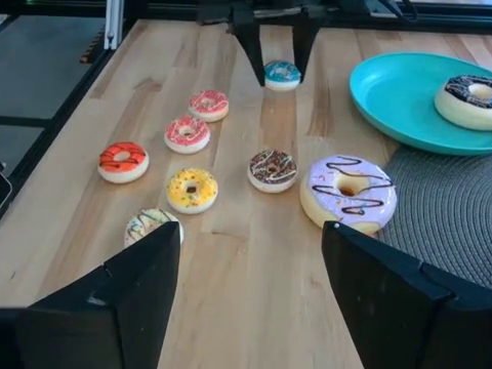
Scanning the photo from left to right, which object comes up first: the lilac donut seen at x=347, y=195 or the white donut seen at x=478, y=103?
the lilac donut
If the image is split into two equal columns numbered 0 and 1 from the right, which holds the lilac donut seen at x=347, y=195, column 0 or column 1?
column 0
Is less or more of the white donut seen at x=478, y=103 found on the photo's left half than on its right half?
less
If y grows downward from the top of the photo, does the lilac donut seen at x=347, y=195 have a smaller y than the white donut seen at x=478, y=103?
no
